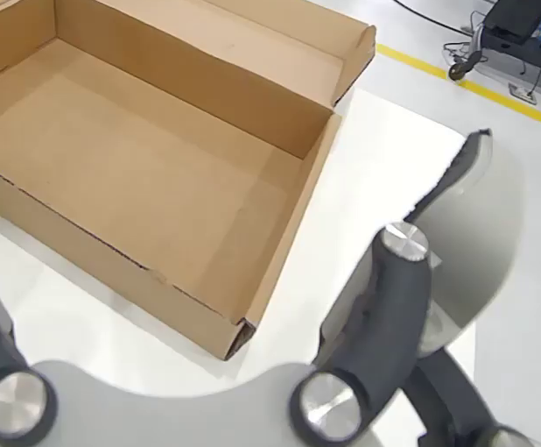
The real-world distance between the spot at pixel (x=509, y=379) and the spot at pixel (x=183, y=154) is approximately 39 inches.
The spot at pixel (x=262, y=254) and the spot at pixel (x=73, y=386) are 12 inches apart.
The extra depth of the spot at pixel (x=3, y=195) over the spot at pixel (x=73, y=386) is 8 inches.
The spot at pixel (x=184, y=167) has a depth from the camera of 15 inches.
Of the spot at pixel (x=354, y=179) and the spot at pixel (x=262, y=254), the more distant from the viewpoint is the spot at pixel (x=354, y=179).
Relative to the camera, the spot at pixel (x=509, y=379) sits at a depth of 42 inches.
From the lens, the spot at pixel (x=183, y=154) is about 15 inches away.
